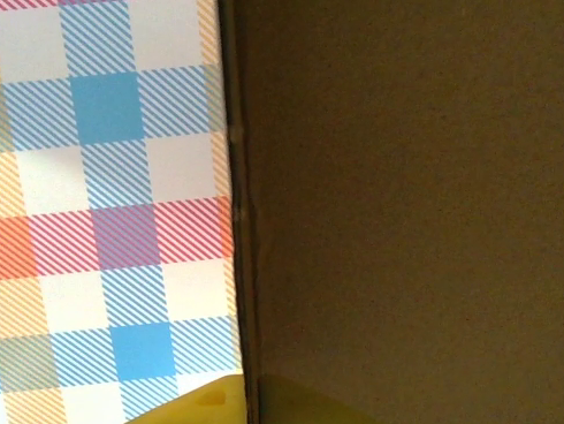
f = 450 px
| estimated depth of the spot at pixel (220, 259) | 25.0 in |
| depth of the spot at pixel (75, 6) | 22.0 in |
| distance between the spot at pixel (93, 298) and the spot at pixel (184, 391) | 7.7 in |
